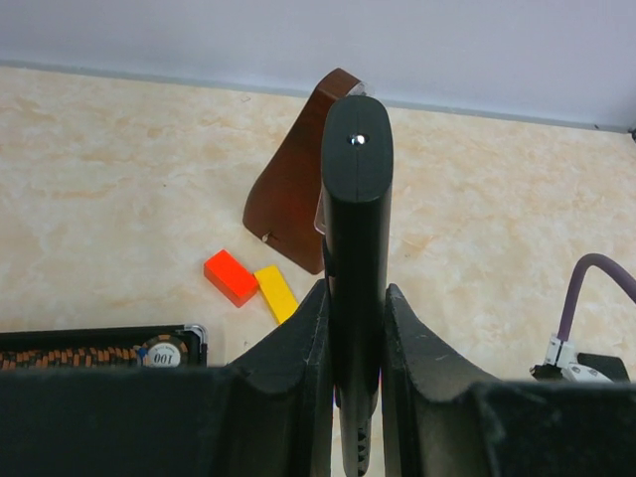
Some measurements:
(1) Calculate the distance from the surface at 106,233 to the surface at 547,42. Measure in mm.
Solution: 664
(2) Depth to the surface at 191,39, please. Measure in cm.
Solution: 57.0
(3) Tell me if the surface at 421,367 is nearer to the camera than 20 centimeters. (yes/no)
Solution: yes
